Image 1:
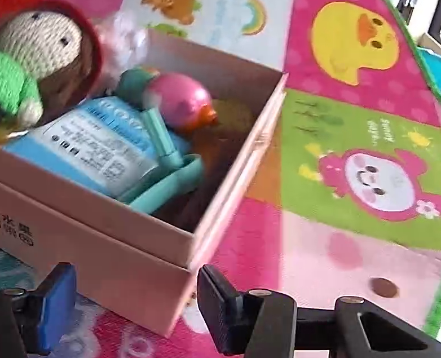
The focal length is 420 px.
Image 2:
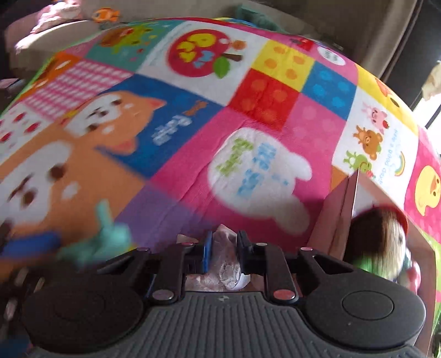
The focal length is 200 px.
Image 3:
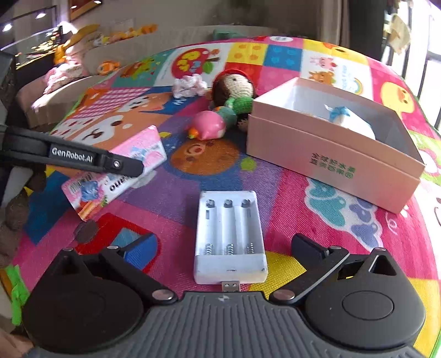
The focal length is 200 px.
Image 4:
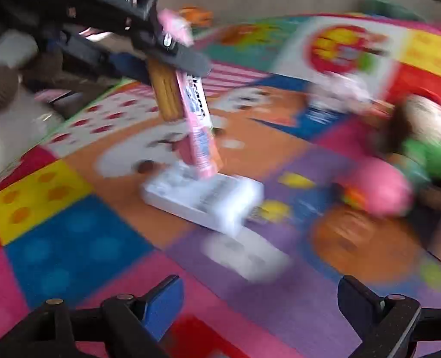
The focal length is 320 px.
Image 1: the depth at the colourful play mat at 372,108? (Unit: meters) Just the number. 0.444
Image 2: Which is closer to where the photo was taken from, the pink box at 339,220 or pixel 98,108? pink box at 339,220
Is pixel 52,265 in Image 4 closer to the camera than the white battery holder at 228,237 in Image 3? No.
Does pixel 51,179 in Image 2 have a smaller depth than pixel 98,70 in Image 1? Yes.
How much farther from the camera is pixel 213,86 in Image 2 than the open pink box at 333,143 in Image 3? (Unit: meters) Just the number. 0.157
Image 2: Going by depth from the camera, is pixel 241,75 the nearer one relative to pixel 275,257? No.
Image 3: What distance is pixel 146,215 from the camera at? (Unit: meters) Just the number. 0.177
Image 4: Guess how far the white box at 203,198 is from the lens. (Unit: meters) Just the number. 0.226
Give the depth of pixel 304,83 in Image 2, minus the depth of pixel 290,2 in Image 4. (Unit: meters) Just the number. -0.928
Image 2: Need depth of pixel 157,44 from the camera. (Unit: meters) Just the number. 0.336
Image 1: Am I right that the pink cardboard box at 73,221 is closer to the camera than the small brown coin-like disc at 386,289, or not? Yes.
